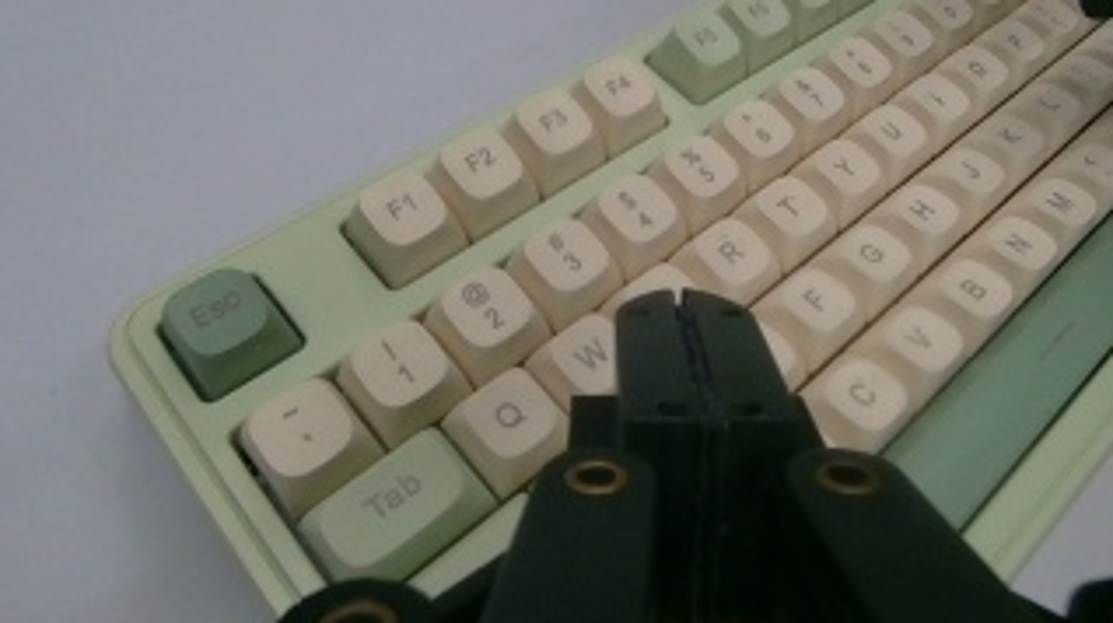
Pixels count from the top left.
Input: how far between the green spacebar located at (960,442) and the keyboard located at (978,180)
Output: about 6.8 cm
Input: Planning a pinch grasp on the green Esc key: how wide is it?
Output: about 1.8 cm
